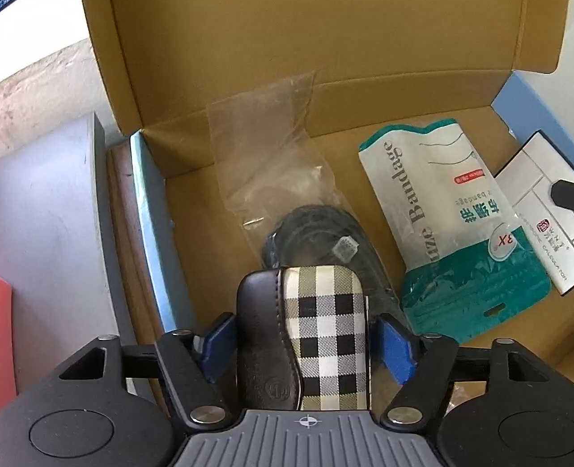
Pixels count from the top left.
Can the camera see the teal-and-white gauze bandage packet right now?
yes

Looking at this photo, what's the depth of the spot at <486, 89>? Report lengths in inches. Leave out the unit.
9.9

